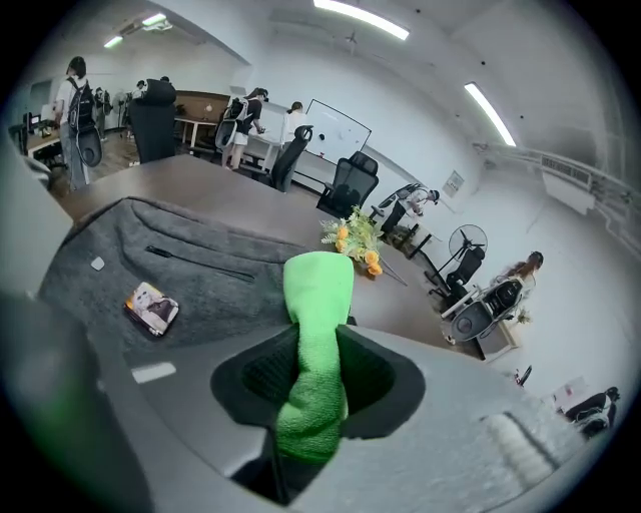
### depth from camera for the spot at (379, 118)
7 feet.

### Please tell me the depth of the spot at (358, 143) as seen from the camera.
8 feet.

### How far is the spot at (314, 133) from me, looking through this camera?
8 feet.

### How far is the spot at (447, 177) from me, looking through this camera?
8 feet.

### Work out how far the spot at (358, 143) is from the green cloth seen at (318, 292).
10 feet.

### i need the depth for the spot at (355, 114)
7 feet.

